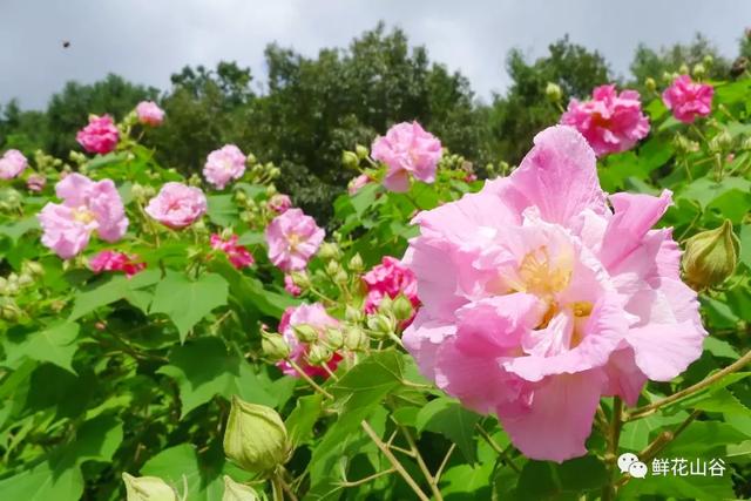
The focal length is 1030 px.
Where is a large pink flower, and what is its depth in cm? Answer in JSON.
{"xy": [549, 297], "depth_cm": 38.7}
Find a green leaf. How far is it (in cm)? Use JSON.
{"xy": [212, 374], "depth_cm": 71.8}
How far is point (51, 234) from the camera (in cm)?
85.9
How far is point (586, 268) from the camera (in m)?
0.372
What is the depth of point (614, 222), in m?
0.375
